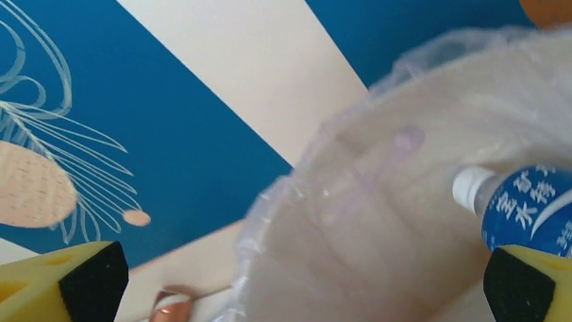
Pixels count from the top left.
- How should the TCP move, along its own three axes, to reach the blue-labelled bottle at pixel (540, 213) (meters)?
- Right: 0.119 meters, down: 0.050 meters, forward: 0.079 meters
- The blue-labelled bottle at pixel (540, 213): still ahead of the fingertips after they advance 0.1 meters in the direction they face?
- No
